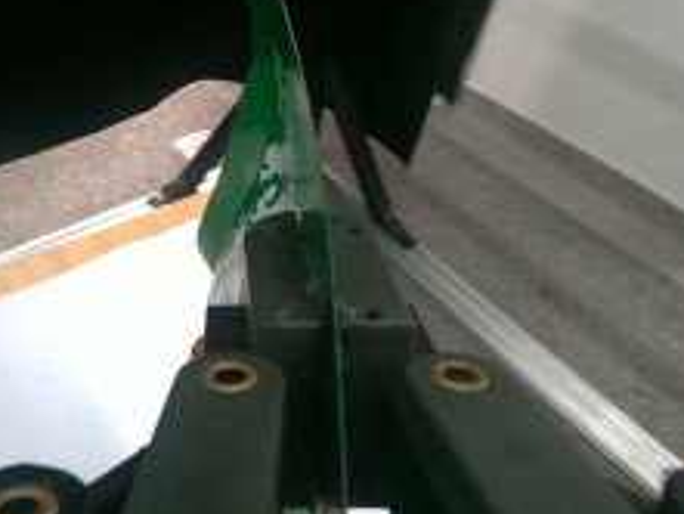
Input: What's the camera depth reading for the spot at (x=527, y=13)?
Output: 1.65 m
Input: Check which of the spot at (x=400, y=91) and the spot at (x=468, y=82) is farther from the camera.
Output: The spot at (x=468, y=82)
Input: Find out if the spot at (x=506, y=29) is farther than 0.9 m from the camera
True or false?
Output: True
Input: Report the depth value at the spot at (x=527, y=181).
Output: 1.70 m
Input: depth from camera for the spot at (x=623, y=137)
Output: 1.62 m
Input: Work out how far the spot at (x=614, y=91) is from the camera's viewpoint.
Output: 1.59 m
